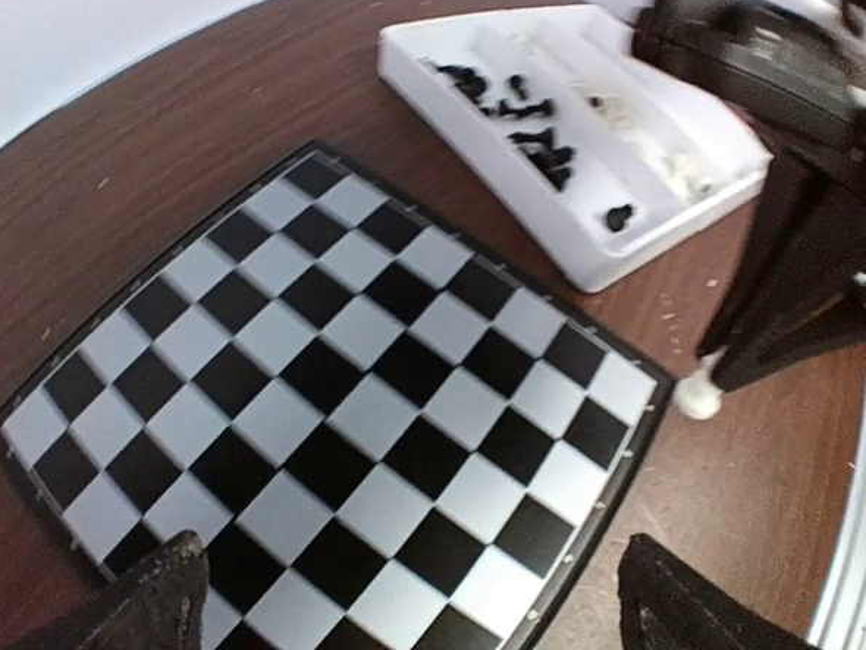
Input: Project the fingertip-to-white divided tray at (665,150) vector onto the approach axis: how long is it in mm?
Output: 348 millimeters
Input: Where does the white divided tray sit, left or right, with respect to the gripper?
Output: Right
Input: To get the white divided tray straight ahead of the gripper, up or down in its camera view?
Output: Up
